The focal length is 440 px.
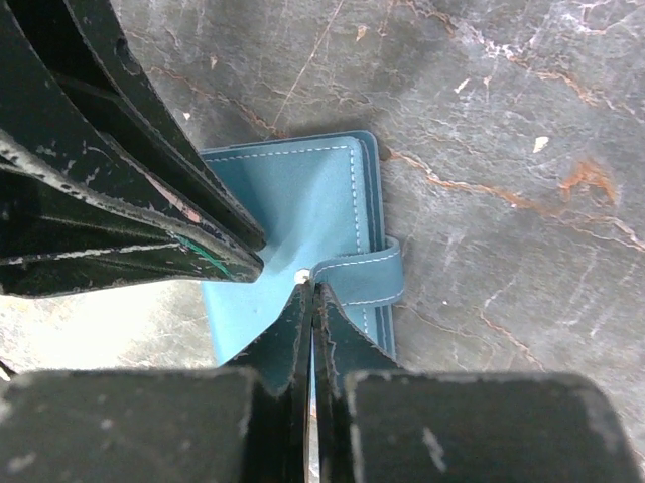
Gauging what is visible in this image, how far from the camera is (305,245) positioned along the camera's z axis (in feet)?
0.53

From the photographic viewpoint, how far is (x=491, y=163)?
6.09 inches

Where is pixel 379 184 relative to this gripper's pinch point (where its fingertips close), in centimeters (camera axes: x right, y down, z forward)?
(2.4, -3.8, 1.2)

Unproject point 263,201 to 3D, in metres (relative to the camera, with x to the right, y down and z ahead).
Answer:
(-0.022, -0.015, 0.162)

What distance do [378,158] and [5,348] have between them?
23.9 cm

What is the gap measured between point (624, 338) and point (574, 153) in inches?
2.87

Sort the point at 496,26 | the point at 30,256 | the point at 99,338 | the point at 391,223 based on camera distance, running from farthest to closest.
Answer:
the point at 99,338, the point at 391,223, the point at 496,26, the point at 30,256

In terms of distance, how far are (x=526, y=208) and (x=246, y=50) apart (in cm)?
11.8

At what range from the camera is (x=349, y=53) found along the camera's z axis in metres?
0.15

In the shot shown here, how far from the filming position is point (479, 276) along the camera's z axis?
6.61 inches

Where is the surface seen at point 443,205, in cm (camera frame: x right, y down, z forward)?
(4.5, -1.3, 16.3)

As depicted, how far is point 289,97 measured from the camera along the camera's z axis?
0.17 metres

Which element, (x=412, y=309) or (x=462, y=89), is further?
(x=412, y=309)

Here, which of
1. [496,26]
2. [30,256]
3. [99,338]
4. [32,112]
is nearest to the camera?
[32,112]

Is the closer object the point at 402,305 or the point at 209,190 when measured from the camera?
the point at 209,190

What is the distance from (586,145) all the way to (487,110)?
3.4cm

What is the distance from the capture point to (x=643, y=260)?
0.15m

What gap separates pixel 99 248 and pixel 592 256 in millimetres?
164

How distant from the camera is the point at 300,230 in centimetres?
16.2

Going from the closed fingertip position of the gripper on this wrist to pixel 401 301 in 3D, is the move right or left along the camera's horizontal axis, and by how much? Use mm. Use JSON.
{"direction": "right", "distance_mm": 35}

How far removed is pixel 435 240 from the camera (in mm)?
168

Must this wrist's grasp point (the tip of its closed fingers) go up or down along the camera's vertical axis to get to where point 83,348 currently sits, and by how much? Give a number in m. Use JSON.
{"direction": "down", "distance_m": 0.040}

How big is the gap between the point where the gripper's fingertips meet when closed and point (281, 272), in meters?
0.02

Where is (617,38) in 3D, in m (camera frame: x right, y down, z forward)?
(0.091, -0.063, 0.135)

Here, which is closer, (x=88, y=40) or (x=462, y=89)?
(x=88, y=40)

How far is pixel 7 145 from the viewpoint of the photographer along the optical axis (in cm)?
7.4

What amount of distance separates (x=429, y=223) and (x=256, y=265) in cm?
6.7
